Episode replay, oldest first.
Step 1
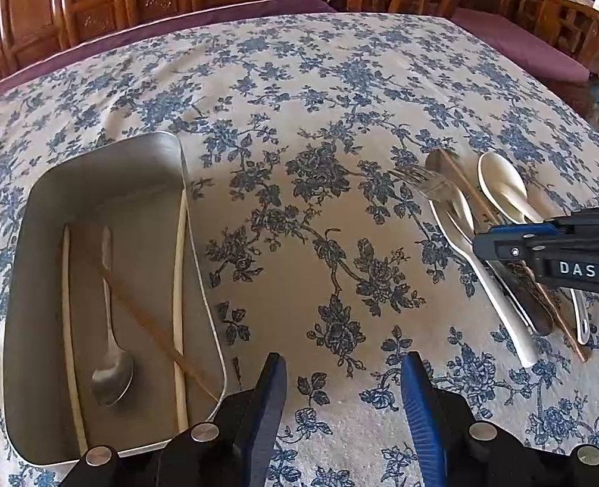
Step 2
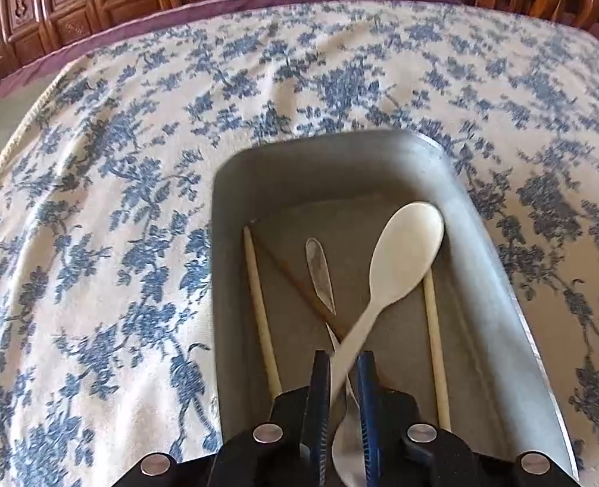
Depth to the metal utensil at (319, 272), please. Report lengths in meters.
0.206 meters

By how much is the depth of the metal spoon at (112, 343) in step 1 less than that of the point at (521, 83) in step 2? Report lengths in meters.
0.126 meters

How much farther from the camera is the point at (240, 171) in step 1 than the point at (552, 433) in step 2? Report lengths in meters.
0.197 meters

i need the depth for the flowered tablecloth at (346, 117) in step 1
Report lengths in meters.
0.349 meters

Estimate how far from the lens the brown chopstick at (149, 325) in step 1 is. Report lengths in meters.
0.210 meters

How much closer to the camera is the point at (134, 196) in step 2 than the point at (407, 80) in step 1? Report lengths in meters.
0.151 meters

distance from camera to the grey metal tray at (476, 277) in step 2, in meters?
0.161 meters

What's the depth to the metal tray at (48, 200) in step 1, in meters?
0.230 meters

